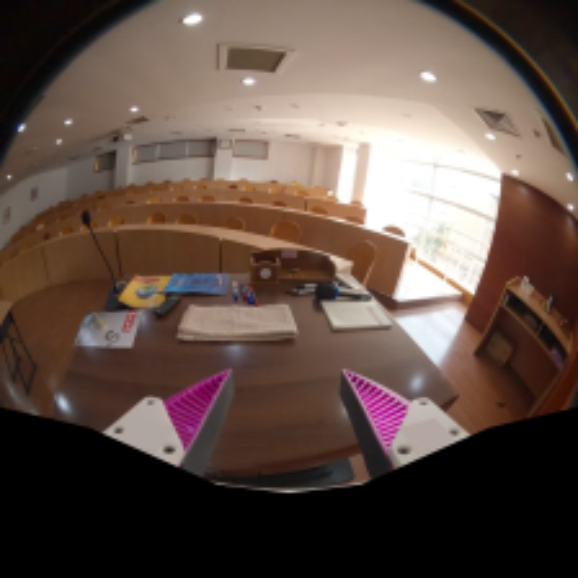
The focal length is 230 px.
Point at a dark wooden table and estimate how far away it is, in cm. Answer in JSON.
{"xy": [285, 388], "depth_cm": 52.9}
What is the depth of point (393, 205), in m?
5.244
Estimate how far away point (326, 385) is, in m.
0.547
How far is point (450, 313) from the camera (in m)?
2.972
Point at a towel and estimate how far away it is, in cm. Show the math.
Pixel: (238, 323)
Opposite edges: (181, 323), (295, 323)
Apparent span = 295 - 181 = 114 px
Physical span ~ 37.6 cm
Depth = focal length * physical span / apparent span = 230 * 37.6 / 114 = 75.9 cm
